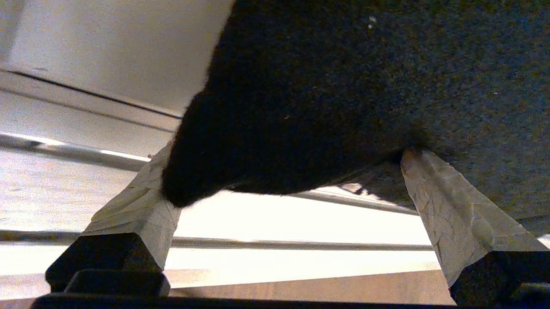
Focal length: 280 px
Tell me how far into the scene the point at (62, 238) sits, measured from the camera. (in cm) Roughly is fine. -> Approximately 14 centimeters.
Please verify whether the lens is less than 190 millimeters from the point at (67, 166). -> yes
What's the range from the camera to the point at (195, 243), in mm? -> Roughly 179 millimeters.
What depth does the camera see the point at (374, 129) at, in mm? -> The camera is 136 millimeters from the point at (374, 129).
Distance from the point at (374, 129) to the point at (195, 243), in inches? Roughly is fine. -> Best guess: 5 inches.
